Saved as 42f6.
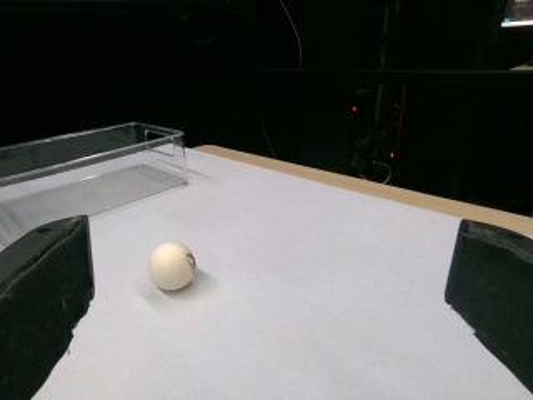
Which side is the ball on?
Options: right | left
left
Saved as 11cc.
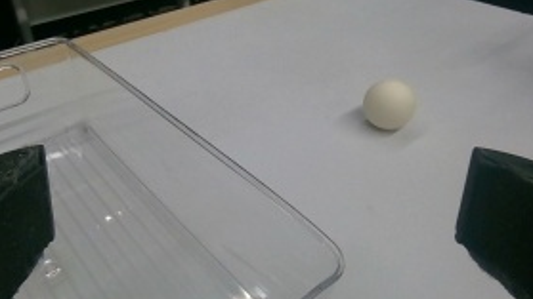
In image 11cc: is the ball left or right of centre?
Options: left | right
right
